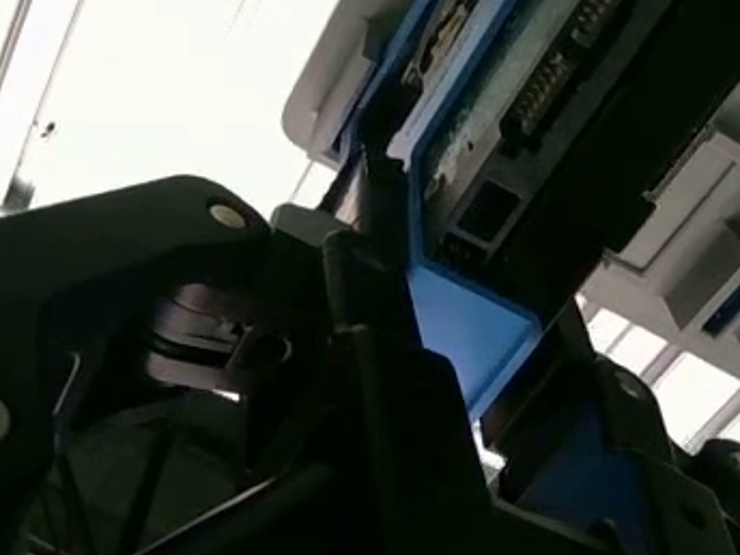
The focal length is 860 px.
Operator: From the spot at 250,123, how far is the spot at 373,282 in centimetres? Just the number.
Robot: 18.8
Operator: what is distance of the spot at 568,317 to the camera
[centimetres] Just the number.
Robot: 14.0
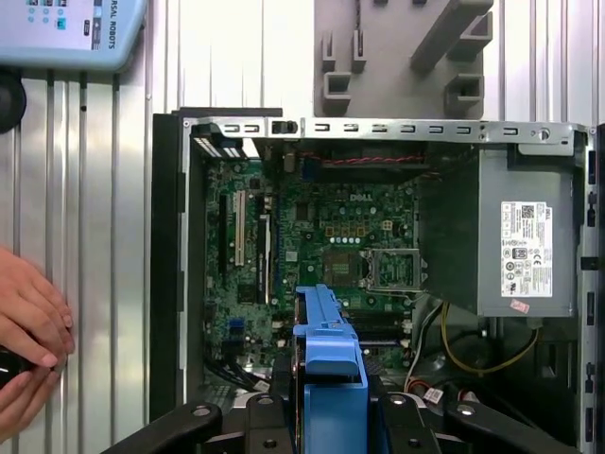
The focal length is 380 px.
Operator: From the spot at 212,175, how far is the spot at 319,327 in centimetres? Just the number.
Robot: 31.2
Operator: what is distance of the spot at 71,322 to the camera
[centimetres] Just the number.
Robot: 44.9
